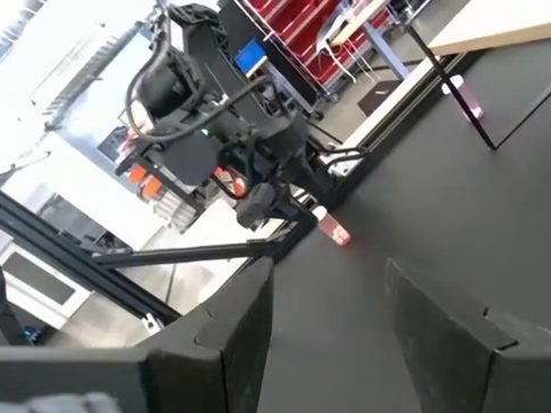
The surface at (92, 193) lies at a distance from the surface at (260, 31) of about 114in.
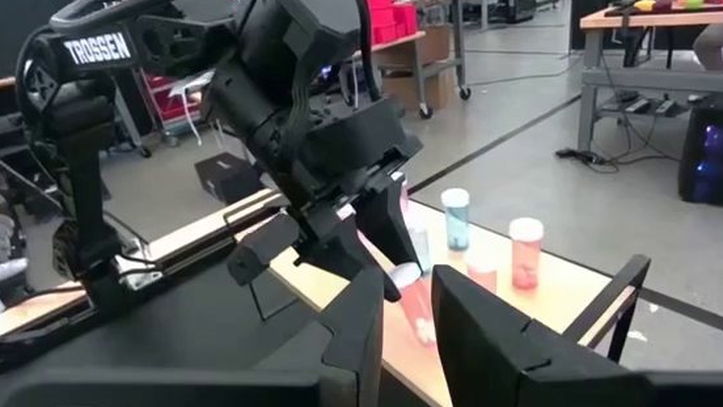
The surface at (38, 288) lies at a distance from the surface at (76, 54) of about 102in.
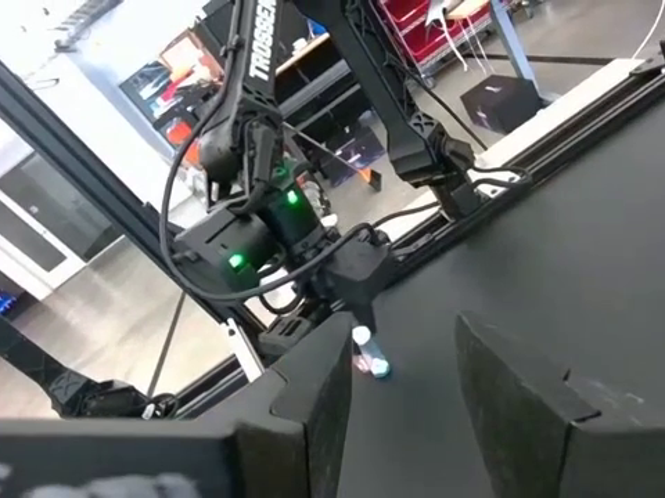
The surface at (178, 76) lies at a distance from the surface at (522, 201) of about 108in.
